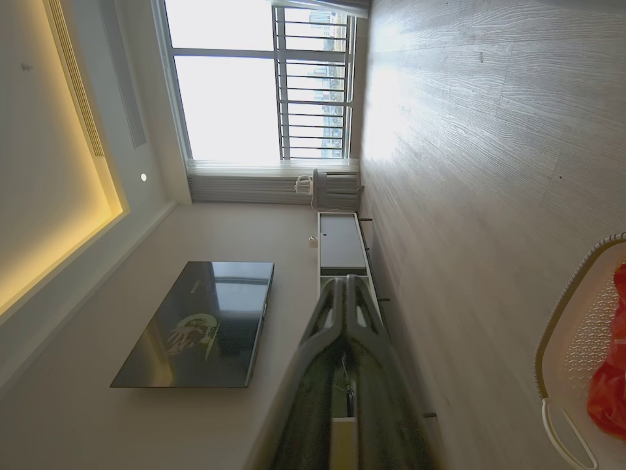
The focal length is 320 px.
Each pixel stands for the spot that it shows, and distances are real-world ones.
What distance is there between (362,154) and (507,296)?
278.0 centimetres

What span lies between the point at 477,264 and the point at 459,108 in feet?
1.801

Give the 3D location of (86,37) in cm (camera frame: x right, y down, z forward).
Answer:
(-206.6, -180.4, 304.0)

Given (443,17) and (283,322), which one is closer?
(443,17)

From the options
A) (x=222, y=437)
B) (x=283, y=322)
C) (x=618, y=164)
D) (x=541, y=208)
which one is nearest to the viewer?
(x=618, y=164)

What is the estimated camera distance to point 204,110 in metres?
4.006

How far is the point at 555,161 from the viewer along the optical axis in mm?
624

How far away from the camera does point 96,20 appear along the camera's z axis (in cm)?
315.1

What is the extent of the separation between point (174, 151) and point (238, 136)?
30.26 inches

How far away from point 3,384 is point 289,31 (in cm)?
376.4

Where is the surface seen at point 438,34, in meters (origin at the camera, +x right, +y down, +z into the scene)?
(0.510, -0.818, 1.254)

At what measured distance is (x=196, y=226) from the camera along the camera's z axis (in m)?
3.614

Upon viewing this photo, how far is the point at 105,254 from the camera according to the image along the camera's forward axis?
125.84 inches

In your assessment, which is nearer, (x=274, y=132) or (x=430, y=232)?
(x=430, y=232)

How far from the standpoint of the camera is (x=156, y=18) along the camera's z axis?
3.393m

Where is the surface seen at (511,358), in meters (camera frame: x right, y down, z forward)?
(0.514, 0.320, 0.787)

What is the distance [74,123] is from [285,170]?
2001 mm

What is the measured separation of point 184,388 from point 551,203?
194.1cm

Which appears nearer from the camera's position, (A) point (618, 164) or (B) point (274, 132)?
(A) point (618, 164)

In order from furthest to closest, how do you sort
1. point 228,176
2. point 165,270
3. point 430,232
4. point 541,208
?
point 228,176 > point 165,270 > point 430,232 > point 541,208

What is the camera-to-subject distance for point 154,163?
4038 mm

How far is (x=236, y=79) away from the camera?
3804 mm

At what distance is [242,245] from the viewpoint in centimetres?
318.0
